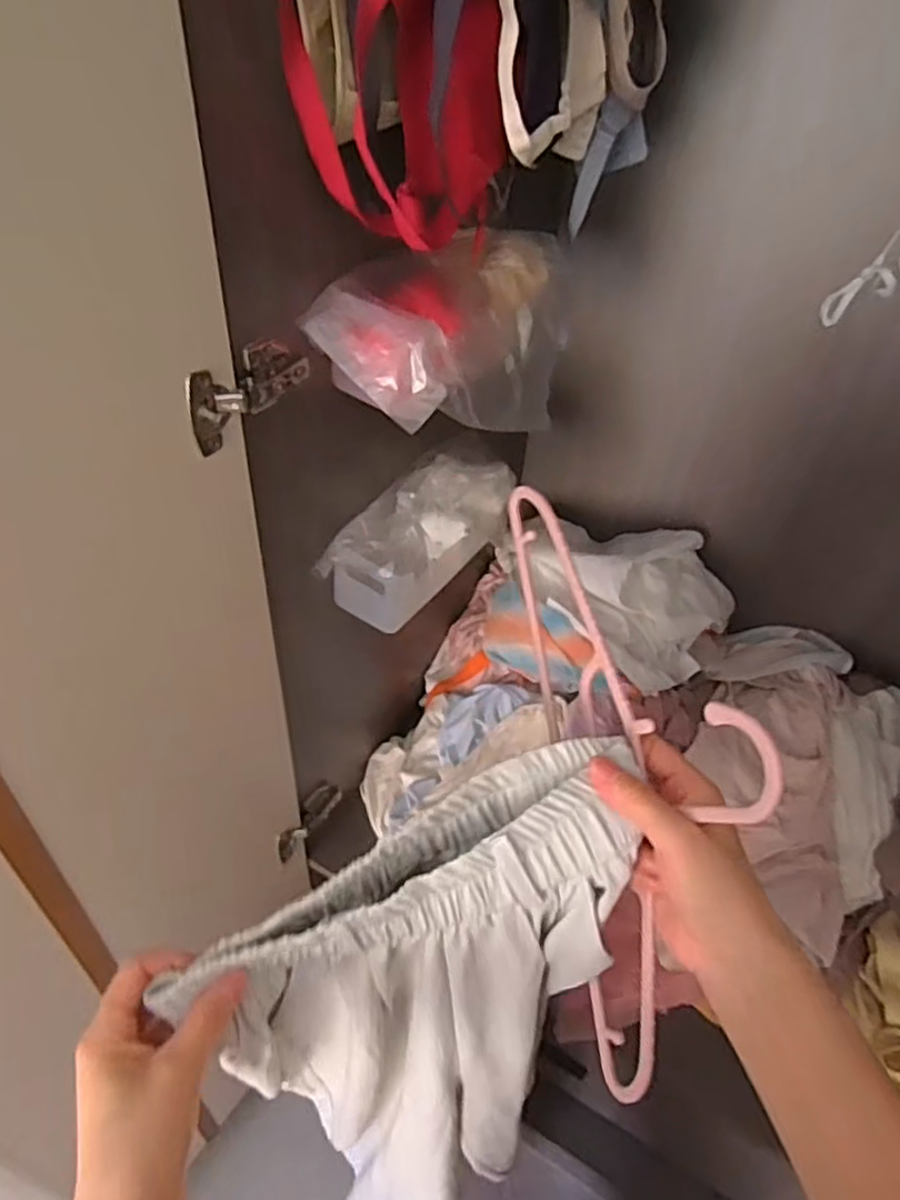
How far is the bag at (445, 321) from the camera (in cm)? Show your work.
Edge pixels: (299, 329), (560, 329)
Physical size ≈ 23.3 cm
Size in pixels = 560 - 299 = 261 px
Focal length ≈ 740 px
Distance = focal length * physical size / size in pixels = 740 * 23.3 / 261 = 66.1 cm
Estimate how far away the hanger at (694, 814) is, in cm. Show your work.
Edge pixels: (532, 488), (638, 1104)
Physical size ≈ 35.8 cm
Size in pixels = sqrt((638 - 532)^2 + (1104 - 488)^2) = 625 px
Distance = focal length * physical size / size in pixels = 740 * 35.8 / 625 = 42.4 cm
